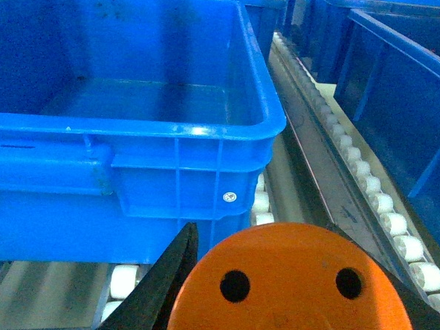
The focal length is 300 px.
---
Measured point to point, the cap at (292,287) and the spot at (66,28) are 588 mm apart.
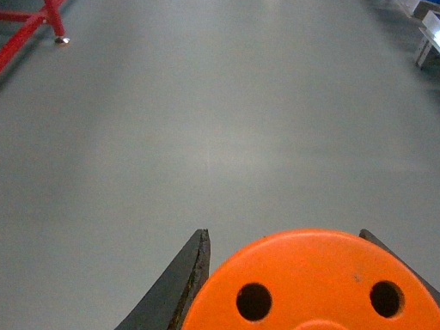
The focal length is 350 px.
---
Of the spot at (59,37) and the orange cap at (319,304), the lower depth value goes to the orange cap at (319,304).
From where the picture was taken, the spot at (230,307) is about 61 mm away.
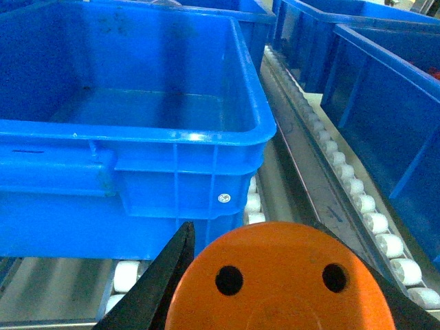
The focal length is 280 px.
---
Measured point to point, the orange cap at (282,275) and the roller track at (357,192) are 402 mm apart.
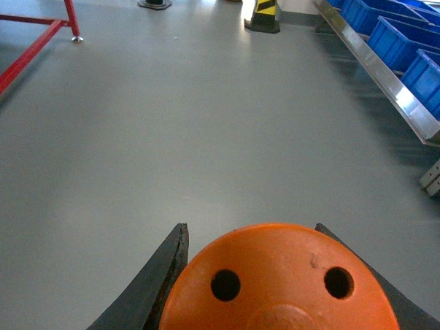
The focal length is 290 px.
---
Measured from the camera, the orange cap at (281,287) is 61 mm away.
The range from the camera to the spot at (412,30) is 1885 mm.
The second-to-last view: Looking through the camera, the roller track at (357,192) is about 415 mm away.
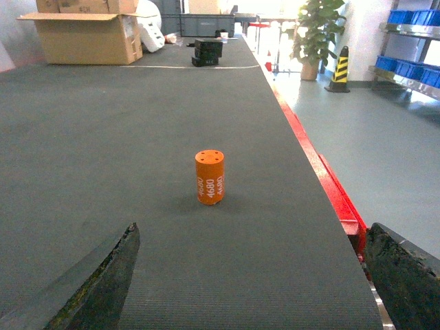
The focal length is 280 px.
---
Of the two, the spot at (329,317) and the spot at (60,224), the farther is the spot at (60,224).
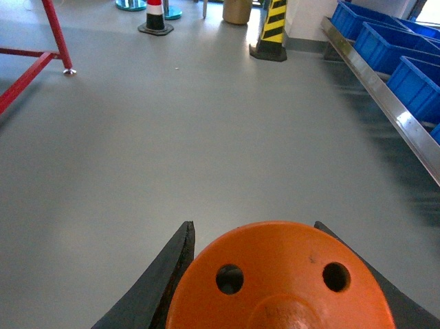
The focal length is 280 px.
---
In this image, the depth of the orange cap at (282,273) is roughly 65 mm.
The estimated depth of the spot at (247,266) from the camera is 64 mm.
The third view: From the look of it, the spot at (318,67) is 607 mm from the camera.
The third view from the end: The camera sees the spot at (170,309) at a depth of 78 mm.
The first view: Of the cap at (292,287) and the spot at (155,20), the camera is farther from the spot at (155,20).
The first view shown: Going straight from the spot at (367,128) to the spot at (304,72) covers 282 mm.
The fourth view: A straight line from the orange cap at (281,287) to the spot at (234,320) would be 12 mm long.
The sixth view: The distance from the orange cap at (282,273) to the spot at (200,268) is 19 mm.
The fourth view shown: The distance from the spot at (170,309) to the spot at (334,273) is 44 mm.
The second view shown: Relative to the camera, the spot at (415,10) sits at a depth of 1932 mm.
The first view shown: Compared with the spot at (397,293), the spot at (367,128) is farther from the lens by 424 mm.
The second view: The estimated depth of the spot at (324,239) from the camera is 64 mm.
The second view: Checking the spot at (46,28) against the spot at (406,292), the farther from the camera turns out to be the spot at (46,28).
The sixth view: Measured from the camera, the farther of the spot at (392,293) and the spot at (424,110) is the spot at (424,110).
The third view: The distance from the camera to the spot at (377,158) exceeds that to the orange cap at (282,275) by 356 mm.
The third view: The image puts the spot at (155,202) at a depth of 206 mm.
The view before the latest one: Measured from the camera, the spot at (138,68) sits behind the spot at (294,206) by 977 mm.
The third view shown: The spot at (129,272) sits 273 mm from the camera.
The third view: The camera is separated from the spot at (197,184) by 197 mm.
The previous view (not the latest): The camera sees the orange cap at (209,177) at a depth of 416 mm.
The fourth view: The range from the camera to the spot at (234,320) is 60 mm.
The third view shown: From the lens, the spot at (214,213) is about 217 mm away.
